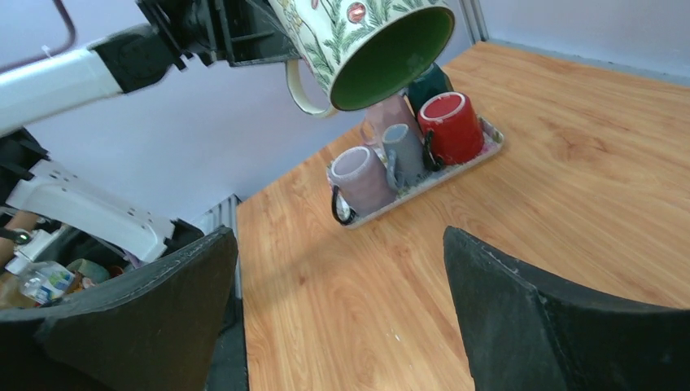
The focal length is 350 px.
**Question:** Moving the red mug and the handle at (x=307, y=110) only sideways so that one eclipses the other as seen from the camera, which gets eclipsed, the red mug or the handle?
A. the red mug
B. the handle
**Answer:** A. the red mug

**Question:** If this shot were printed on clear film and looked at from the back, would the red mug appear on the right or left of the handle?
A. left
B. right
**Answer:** A. left

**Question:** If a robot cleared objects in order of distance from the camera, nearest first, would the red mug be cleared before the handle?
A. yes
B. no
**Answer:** B. no

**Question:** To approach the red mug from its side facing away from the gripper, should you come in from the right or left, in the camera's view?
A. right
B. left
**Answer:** A. right

